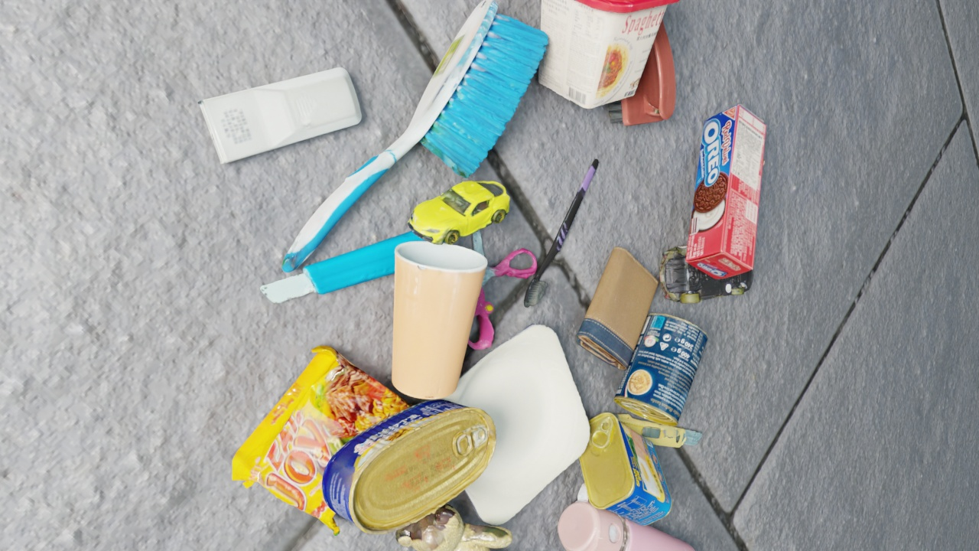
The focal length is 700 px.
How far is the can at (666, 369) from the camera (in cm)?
80.5
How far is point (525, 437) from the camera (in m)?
0.683
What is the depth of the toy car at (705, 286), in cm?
87.3
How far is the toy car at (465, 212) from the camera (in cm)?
63.2
